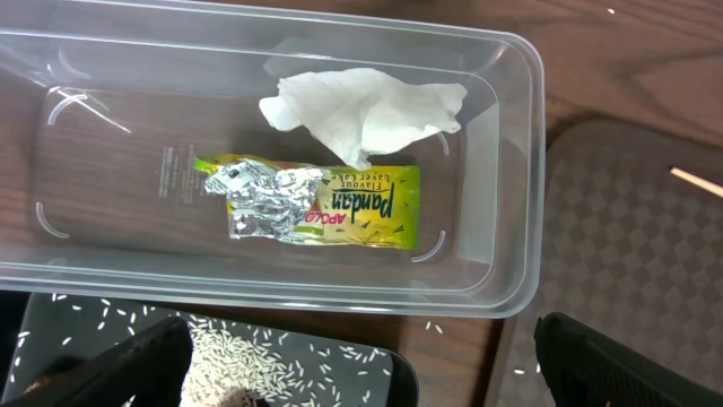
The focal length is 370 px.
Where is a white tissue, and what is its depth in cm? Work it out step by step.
Pixel: (367, 113)
Opposite edges: (261, 100), (437, 132)
Apparent span = sqrt((437 - 261)^2 + (132 - 100)^2) = 179 px
True span: about 10.6 cm
Distance = focal length * true span / apparent span = 370 * 10.6 / 179 = 21.9 cm
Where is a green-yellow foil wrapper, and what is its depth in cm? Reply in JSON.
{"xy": [363, 214], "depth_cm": 24.1}
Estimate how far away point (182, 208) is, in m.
0.255
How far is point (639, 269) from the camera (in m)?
0.263
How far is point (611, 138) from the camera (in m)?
0.271
